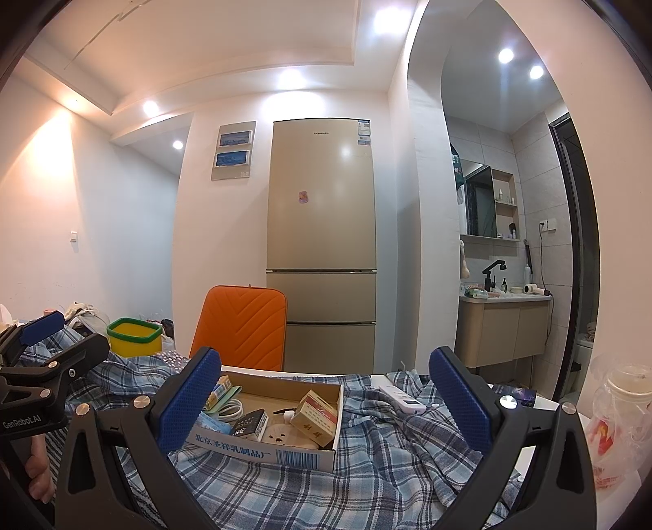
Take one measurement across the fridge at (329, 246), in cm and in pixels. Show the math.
Actual size ~ 51.8 cm
Edges: (267, 246), (375, 246)
Size in the image = 375 - 267 = 108 px
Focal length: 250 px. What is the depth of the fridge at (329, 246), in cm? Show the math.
Depth = focal length * actual size / size in the image = 250 * 51.8 / 108 = 119.9 cm
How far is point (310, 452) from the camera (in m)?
0.222
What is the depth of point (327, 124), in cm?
116.5
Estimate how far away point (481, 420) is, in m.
0.062
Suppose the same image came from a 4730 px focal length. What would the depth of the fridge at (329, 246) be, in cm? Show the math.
Depth = focal length * actual size / size in the image = 4730 * 51.8 / 108 = 2268.6 cm
